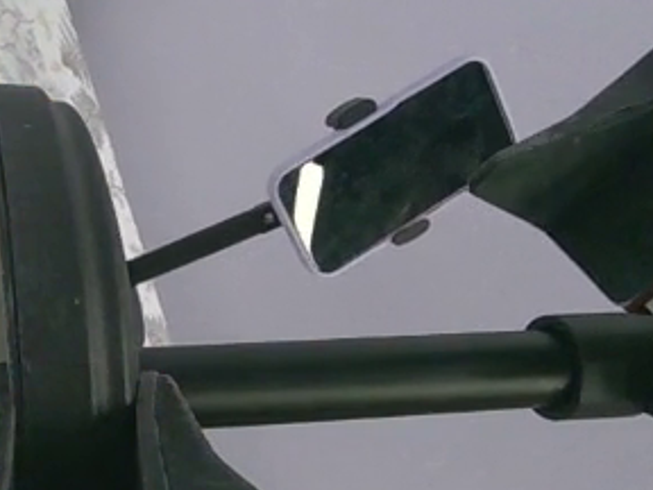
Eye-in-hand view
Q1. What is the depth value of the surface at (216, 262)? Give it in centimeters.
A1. 87.2

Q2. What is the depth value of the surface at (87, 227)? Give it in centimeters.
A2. 13.3

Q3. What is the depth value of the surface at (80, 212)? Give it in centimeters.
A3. 13.4

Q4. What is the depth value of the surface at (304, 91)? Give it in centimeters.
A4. 88.4

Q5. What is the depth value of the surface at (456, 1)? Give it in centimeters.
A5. 87.2

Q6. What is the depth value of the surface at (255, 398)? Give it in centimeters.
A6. 17.8

